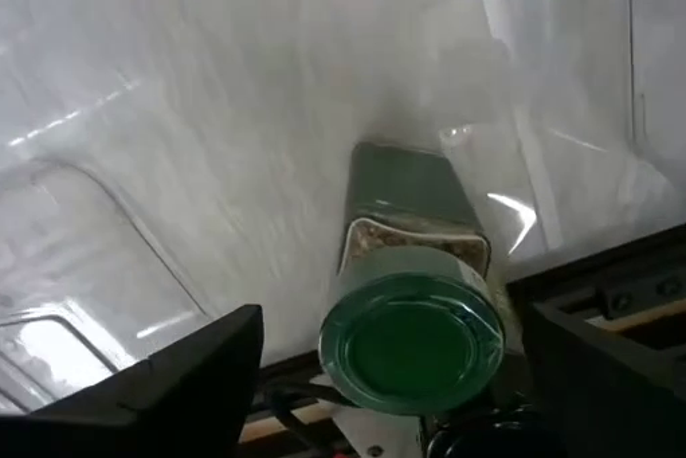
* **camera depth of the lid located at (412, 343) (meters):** 0.106
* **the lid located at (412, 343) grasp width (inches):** 1.7
